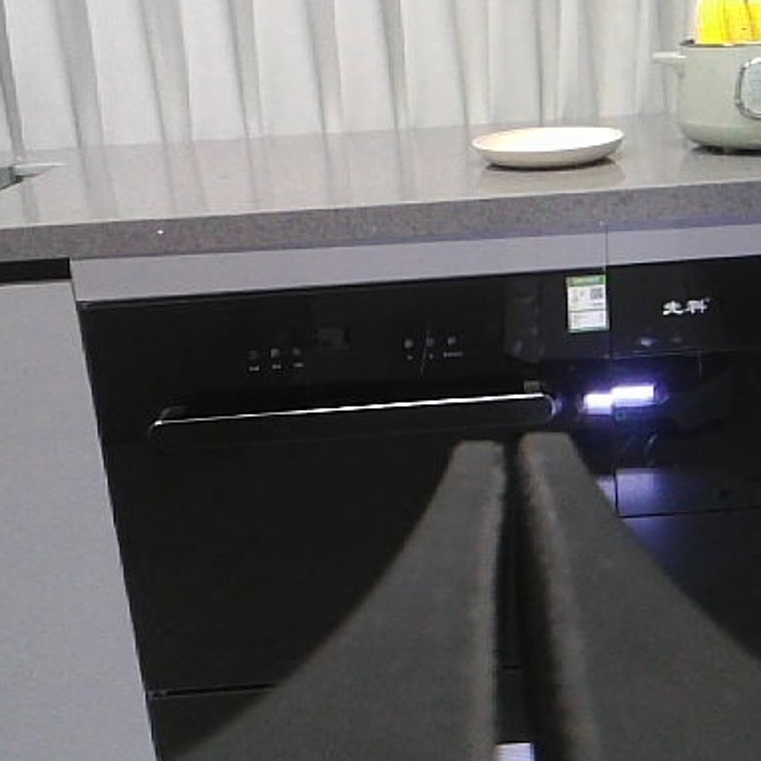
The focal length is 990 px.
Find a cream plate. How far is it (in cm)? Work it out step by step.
Location: (540, 148)
Opposite edges: (475, 148), (616, 148)
Size in pixels = 616 - 475 = 141 px
Actual size: about 17.3 cm
Depth = focal length * actual size / size in pixels = 990 * 17.3 / 141 = 121.5 cm
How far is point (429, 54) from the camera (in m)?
1.647
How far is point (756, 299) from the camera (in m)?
1.115
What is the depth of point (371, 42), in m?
1.641
